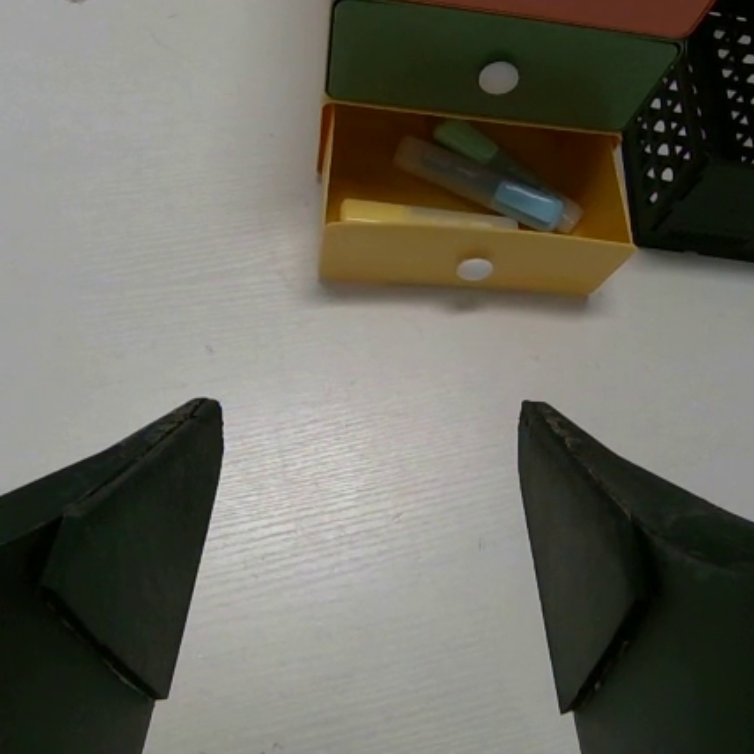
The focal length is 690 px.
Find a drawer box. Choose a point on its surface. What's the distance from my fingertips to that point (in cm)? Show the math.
Where the fingertips would meet: pixel (367, 416), depth ≈ 14.9 cm
Drawer box: pixel (411, 57), depth ≈ 36.9 cm
Ahead = object depth - fingertip depth = 36.9 - 14.9 = 22.0 cm
Right of the fingertips ≈ 1.6 cm
Down from the fingertips ≈ -16.7 cm
Total distance = √(ahead² + right² + down²) = √(22.0² + 1.6² + (-16.7)²) = 27.7 cm
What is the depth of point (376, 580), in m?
0.366
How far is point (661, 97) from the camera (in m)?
0.477
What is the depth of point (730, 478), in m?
0.424
